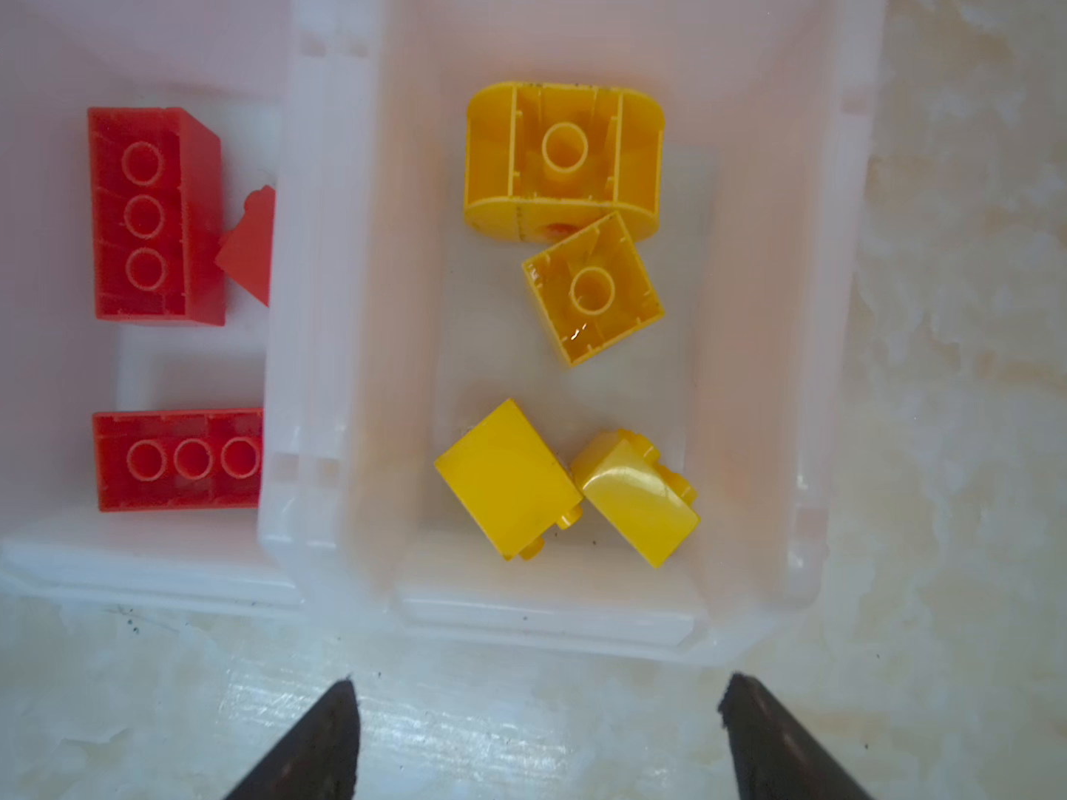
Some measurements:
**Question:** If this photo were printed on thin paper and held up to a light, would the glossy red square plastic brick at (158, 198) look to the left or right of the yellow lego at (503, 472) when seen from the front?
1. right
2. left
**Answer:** 2. left

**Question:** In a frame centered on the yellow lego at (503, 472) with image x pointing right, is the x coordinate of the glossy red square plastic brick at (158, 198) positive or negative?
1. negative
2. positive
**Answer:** 1. negative

